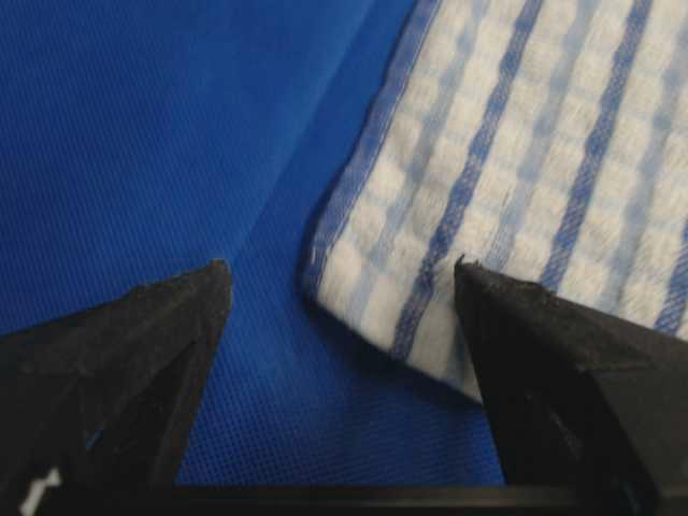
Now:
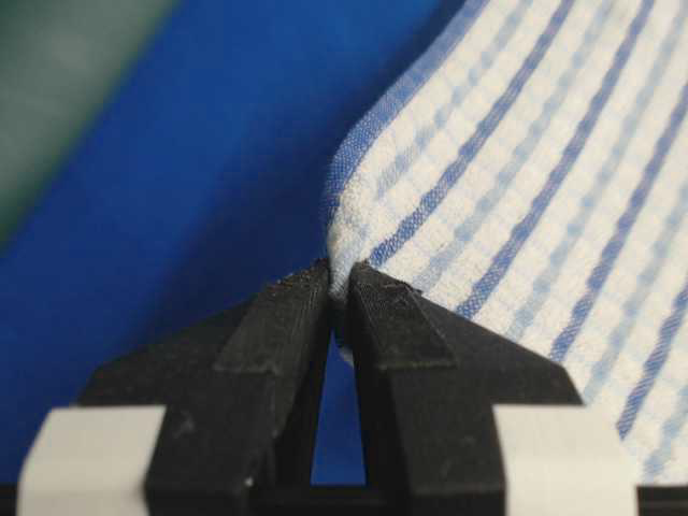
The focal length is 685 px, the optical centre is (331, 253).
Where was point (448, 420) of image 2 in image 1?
on the gripper
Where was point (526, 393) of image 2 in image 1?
on the gripper
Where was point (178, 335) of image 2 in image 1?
on the gripper
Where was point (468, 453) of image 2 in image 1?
on the gripper
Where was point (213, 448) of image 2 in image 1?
on the gripper
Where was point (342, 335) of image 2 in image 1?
on the gripper
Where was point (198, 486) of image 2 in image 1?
on the gripper
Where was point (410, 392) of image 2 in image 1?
on the gripper
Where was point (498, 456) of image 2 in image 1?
on the gripper
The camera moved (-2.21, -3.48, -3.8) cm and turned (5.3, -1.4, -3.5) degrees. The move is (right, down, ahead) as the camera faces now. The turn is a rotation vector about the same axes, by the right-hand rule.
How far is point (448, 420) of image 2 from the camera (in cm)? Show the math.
Match in image 1: it moves with the camera, so can't triangulate
Estimated depth ≈ 8.5 cm
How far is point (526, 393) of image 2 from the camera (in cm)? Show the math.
Match in image 1: it moves with the camera, so can't triangulate
Estimated depth ≈ 8.7 cm
